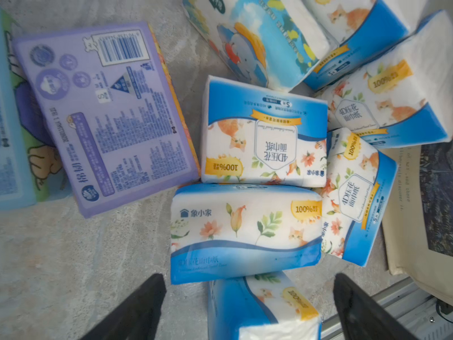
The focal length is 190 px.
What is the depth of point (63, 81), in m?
0.144
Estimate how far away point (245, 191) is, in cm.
15.6
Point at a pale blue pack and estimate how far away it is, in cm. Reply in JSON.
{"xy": [367, 25], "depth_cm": 15.9}
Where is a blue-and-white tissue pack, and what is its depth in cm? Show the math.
Position in the image: (245, 229)
Opposite edges: (171, 233), (321, 233)
Apparent span = 321 − 171 = 150 px
True span ≈ 12.8 cm
Distance from the camera = focal length × true span ÷ apparent span = 190 × 12.8 ÷ 150 = 16.2 cm
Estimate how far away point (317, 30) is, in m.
0.171
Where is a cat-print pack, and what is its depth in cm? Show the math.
Position in the image: (264, 128)
Opposite edges: (202, 129), (326, 134)
Apparent span = √((326 − 202)² + (134 − 129)²) = 124 px
True span ≈ 12.7 cm
Distance from the camera = focal length × true span ÷ apparent span = 190 × 12.7 ÷ 124 = 19.5 cm
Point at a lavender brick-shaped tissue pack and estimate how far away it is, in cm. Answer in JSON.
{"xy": [96, 71], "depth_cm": 15.0}
